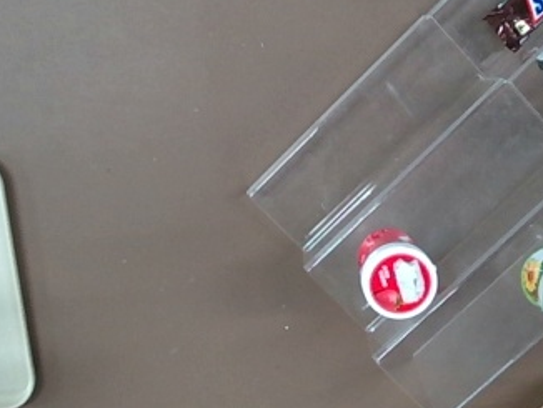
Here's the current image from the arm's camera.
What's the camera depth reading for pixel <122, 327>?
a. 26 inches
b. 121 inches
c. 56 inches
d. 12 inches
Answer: a.
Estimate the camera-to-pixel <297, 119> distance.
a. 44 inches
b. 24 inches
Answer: b.
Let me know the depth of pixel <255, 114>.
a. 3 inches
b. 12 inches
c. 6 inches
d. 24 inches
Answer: d.
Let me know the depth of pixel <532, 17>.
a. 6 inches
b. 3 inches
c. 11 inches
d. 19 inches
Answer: d.
